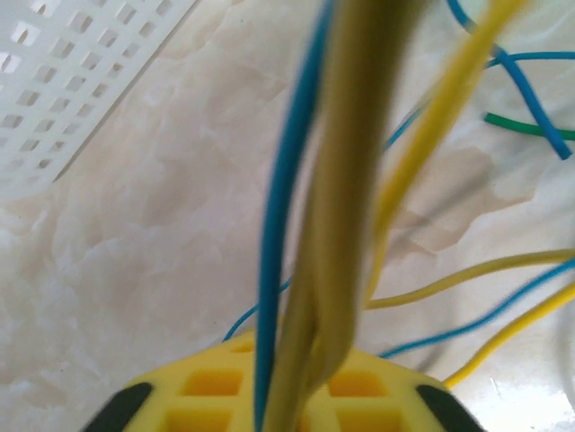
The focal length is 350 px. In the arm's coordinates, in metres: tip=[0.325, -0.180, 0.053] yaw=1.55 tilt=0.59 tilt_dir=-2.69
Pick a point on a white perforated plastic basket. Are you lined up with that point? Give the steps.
White perforated plastic basket: pixel (73, 53)
Going straight down, the gripper lands at: (315, 317)
Gap right in the picture ≈ -0.072 m
Gap up in the picture ≈ 0.090 m
Picture right, in the arm's axes = (cos(yaw), sin(yaw)) = (cos(1.55), sin(1.55)) = (0.021, 1.000)
Picture up, in the arm's axes = (-sin(yaw), cos(yaw)) = (-1.000, 0.021)
Move = gap right × picture right + gap up × picture up = -0.072 × (0.021, 1.000) + 0.090 × (-1.000, 0.021) = (-0.092, -0.070) m
Goal = tip + move = (0.325, -0.180) + (-0.092, -0.070) = (0.233, -0.250) m
Distance to move = √((-0.092)² + (-0.070)²) = 0.116 m
Lined up (within 0.02 m)? 0.116 ≥ 0.02, so no
